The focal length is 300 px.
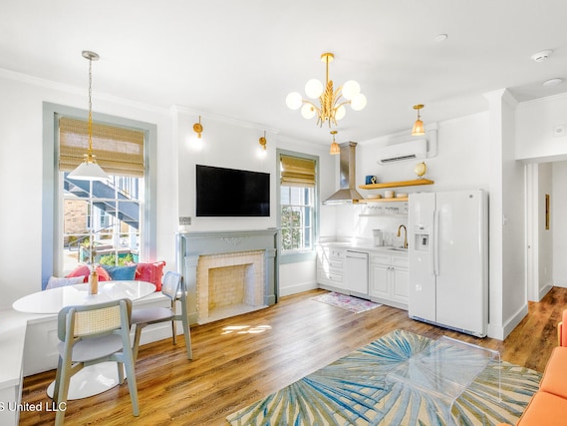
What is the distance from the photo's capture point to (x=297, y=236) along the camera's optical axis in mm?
5669

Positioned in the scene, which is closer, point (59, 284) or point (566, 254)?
point (59, 284)

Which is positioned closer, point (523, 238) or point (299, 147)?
point (523, 238)

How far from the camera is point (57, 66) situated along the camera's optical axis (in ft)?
9.64

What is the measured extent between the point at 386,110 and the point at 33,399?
4623mm

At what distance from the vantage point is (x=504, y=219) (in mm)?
3349

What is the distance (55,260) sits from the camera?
3.36m

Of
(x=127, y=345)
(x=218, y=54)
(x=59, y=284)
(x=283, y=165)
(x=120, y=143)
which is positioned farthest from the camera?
(x=283, y=165)

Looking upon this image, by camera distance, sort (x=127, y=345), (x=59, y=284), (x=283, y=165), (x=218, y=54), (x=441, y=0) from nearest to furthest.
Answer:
(x=441, y=0), (x=127, y=345), (x=218, y=54), (x=59, y=284), (x=283, y=165)

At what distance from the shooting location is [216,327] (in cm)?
391

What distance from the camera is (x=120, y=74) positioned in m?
3.05

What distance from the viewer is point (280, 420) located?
2.12 meters

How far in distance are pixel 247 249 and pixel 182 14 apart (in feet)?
10.2

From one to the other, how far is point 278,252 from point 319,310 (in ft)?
3.73

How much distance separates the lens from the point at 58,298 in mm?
2507

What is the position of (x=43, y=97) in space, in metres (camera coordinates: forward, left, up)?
(3.26, 2.51, 1.21)

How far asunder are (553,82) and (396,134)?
87.1 inches

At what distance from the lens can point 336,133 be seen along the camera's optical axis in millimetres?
4964

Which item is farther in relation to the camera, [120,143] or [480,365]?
[120,143]

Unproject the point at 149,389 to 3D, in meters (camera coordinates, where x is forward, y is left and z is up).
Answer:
(2.55, 1.11, -1.47)

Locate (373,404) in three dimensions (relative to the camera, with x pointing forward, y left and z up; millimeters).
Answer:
(2263, -691, -1467)

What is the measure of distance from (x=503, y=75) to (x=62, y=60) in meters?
4.19

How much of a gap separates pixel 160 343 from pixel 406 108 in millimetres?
4154
